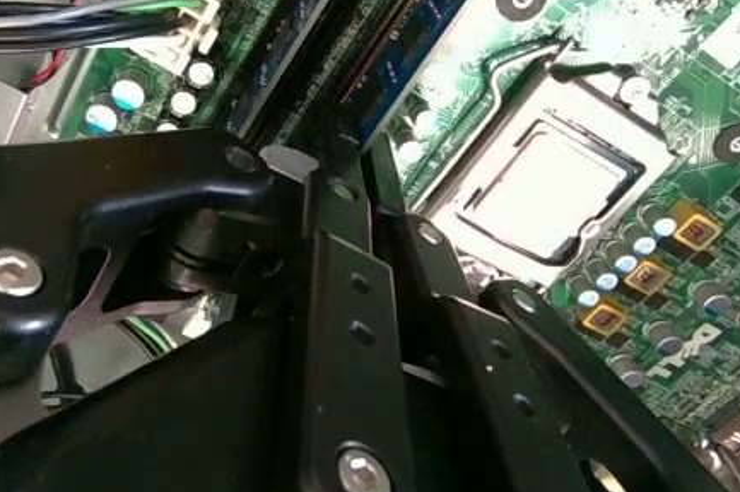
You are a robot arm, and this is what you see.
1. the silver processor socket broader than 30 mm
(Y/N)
Y.
